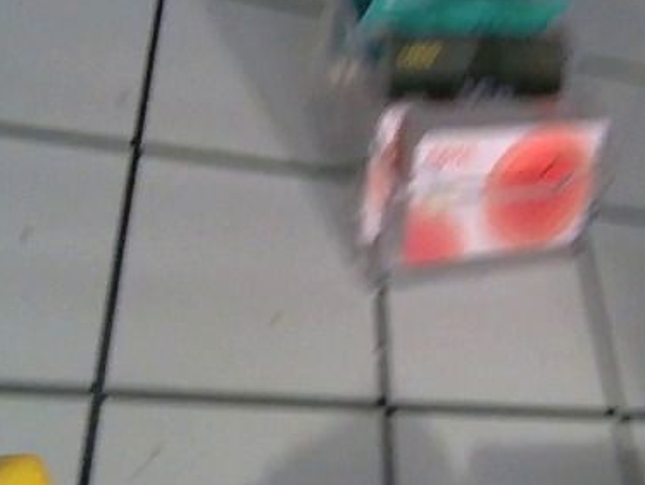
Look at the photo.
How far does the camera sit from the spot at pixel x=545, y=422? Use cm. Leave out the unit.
26.0
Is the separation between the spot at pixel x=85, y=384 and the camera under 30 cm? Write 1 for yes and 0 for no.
1
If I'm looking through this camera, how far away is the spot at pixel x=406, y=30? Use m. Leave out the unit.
0.263
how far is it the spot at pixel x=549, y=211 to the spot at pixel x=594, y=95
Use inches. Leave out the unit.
4.5
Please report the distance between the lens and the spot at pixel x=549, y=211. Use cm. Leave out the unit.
28.3
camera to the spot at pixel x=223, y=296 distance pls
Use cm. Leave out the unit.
25.6
